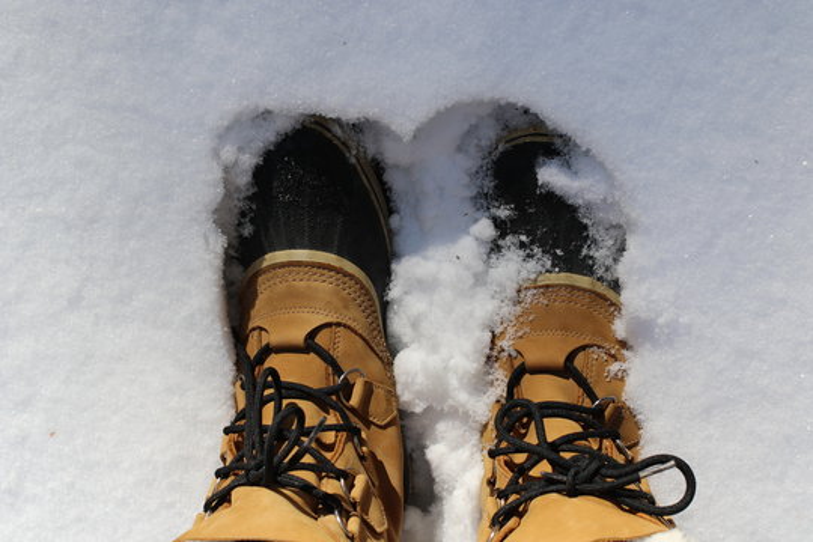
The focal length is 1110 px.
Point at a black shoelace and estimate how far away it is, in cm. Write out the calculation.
Pixel: (578, 456)
Edge pixels: (494, 423), (691, 499)
Apparent size = √((691 − 494)² + (499 − 423)²) = 211 px
Real size ≈ 14.5 cm
Distance from the camera = focal length × real size / apparent size = 1110 × 14.5 / 211 = 76.3 cm
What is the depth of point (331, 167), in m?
0.857
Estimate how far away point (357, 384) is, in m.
0.826
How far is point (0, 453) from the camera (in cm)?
86.7
